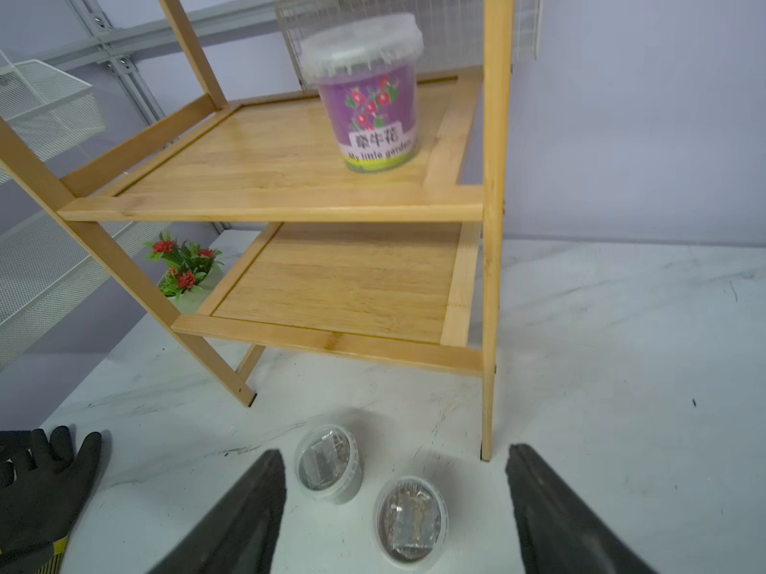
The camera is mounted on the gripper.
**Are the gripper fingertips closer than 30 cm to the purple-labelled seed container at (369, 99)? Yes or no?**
yes

